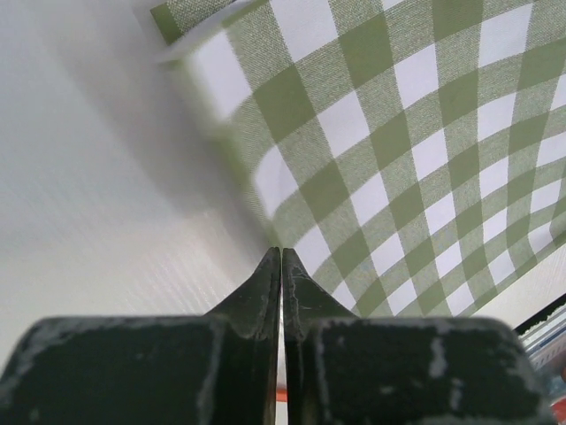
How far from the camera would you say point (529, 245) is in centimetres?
30.7

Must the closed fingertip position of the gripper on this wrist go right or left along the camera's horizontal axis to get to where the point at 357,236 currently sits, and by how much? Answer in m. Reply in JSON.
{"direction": "right", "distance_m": 0.046}

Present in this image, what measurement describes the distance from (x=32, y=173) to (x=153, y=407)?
130mm

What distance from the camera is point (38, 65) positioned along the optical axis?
4.43 inches

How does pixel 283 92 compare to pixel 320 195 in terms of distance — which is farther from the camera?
pixel 320 195

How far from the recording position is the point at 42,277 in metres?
0.14

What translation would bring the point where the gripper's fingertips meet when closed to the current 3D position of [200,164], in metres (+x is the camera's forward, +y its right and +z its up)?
(0.001, -0.035, 0.040)

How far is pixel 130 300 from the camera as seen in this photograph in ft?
0.55

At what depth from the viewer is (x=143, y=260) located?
0.16m

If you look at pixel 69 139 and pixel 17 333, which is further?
pixel 17 333

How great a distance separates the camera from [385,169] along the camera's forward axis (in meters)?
0.19

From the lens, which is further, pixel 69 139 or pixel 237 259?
pixel 237 259

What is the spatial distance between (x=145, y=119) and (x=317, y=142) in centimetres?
7.7

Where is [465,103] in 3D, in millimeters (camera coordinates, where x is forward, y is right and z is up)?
(197, 104, 63)

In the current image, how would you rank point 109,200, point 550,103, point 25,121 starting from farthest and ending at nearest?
point 550,103 → point 109,200 → point 25,121

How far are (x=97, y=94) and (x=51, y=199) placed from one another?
0.148 feet

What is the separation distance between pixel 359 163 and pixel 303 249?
0.06 m

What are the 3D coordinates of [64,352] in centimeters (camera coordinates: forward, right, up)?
(3.2, -2.1, -1.3)

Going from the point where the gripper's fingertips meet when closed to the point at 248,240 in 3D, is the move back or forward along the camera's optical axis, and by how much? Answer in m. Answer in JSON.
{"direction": "forward", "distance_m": 0.030}

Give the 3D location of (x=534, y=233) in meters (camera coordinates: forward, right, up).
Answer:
(0.301, 0.220, -0.018)

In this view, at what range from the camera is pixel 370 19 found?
148 millimetres

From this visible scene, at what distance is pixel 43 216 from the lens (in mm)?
134

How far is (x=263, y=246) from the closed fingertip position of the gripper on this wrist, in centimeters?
3.7

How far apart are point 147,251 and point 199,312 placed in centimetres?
5.1

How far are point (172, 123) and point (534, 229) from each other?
0.31 m

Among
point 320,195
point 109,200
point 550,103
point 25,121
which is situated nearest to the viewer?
point 25,121

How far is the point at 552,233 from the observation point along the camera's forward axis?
314 millimetres
